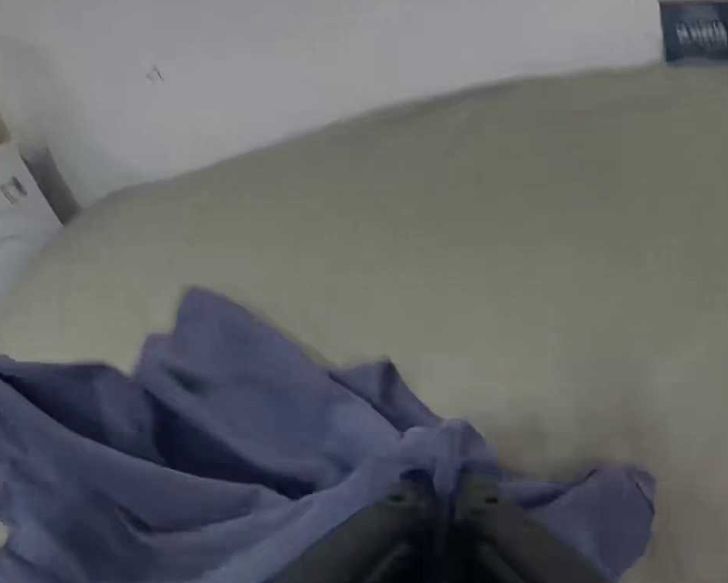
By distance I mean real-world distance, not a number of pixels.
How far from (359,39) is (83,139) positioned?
3.173 feet

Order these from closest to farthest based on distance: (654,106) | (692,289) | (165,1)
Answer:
(692,289)
(654,106)
(165,1)

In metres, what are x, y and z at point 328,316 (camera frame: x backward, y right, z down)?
(-0.383, -0.031, 0.021)

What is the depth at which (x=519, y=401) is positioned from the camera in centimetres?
25.2

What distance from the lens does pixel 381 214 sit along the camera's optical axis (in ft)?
1.60

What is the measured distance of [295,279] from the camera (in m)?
0.45

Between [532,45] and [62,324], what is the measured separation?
99.7 cm

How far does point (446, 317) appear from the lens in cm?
32.9

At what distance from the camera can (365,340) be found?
0.34 metres

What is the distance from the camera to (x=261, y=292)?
453 mm

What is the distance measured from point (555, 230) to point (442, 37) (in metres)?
0.64

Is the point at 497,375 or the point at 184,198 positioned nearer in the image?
the point at 497,375

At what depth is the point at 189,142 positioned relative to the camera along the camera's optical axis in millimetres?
1112

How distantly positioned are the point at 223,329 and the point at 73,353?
1.009 ft

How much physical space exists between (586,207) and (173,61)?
105.3 centimetres

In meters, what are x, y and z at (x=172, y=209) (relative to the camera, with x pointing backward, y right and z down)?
(-0.822, -0.383, -0.157)

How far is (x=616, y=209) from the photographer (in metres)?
0.34

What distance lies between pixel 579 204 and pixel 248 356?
1.057 feet

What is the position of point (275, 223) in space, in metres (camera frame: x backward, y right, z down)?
(-0.572, -0.118, -0.088)

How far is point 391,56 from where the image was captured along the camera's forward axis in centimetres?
84.7

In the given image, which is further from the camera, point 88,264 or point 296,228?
point 88,264

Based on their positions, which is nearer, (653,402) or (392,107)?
(653,402)

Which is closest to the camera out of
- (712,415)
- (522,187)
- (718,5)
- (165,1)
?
(712,415)
